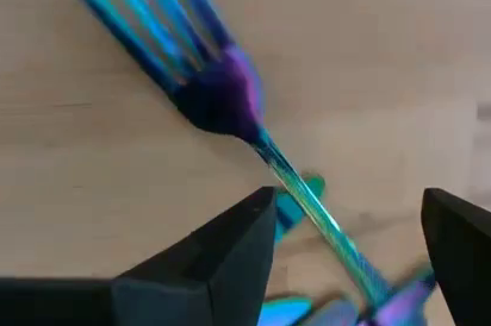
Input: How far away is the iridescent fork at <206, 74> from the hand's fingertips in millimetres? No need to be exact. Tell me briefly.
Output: 52 millimetres away.
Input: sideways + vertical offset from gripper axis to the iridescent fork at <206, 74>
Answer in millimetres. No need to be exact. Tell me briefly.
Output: You'd move 37 millimetres left and 35 millimetres up.
